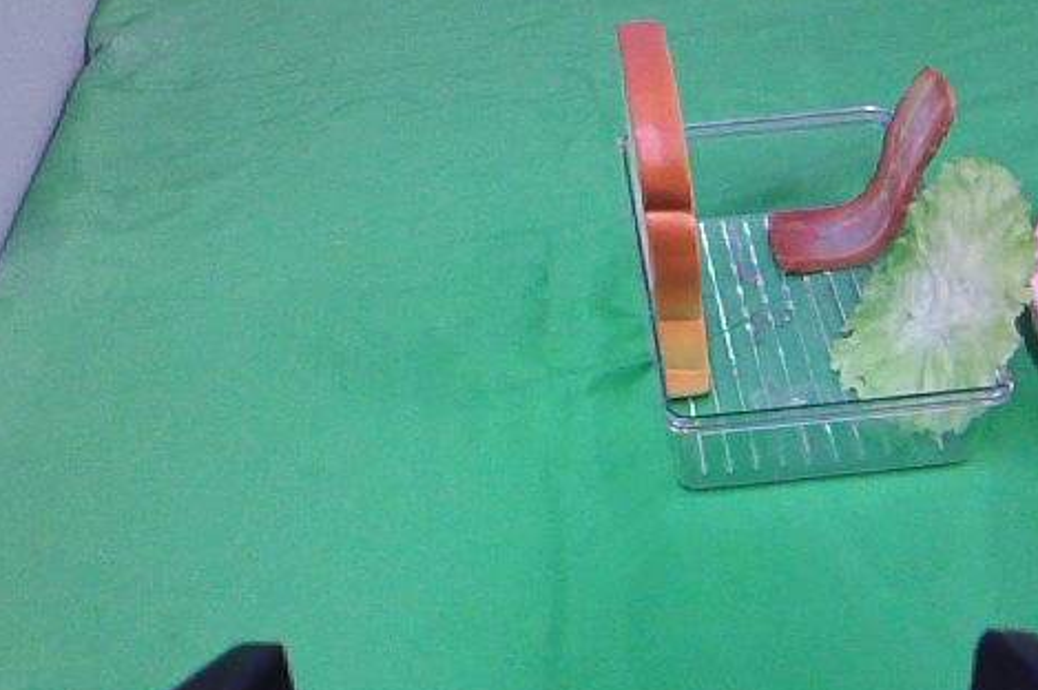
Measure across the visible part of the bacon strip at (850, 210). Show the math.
Real span ≈ 10.3 cm
Opposite edges: (788, 271), (955, 109)
Span in the image = √((955 - 788)² + (271 - 109)²) = 233 px
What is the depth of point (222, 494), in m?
0.45
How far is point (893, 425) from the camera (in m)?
0.43
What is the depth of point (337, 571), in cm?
42.7
